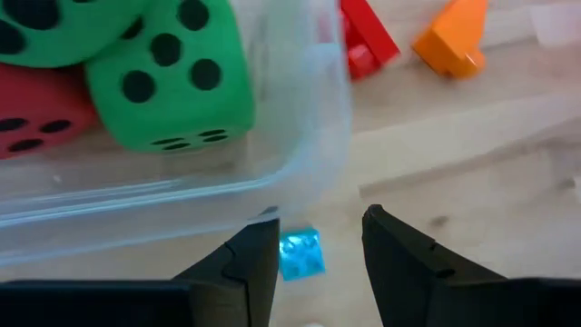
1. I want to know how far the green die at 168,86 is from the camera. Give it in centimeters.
Maybe 13.7 cm.
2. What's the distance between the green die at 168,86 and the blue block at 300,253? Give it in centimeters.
14.3 cm or so.
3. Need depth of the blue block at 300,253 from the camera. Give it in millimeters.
That's 215 mm.
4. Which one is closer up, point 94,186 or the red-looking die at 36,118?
That's the red-looking die at 36,118.
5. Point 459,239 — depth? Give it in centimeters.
The camera is 26.2 cm from point 459,239.
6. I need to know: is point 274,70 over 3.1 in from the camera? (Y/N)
Y.
